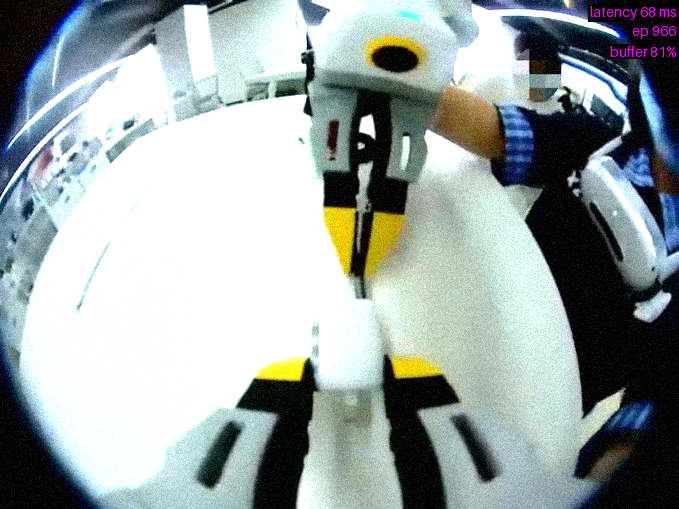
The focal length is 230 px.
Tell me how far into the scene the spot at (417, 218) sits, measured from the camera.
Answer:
Looks like 8.1 inches.
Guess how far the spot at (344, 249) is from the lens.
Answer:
That's 5.7 inches.
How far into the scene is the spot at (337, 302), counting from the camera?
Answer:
The camera is 6.0 inches from the spot at (337, 302).
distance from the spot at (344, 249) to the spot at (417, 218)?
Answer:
I'd say 3.9 inches.
